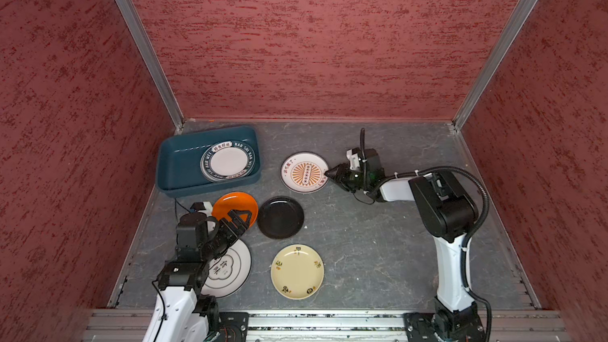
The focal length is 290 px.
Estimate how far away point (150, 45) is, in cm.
101.3
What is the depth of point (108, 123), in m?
0.840
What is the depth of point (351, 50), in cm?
102.0
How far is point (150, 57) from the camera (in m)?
1.021
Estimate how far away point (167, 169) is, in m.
1.065
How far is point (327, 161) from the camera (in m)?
1.104
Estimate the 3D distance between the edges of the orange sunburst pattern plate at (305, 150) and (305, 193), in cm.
17.2
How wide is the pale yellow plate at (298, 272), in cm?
15.8
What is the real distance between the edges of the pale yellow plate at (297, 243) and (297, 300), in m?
0.154
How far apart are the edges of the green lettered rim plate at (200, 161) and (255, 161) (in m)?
0.197
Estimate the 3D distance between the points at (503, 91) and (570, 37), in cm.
27.2
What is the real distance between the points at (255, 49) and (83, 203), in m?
0.677
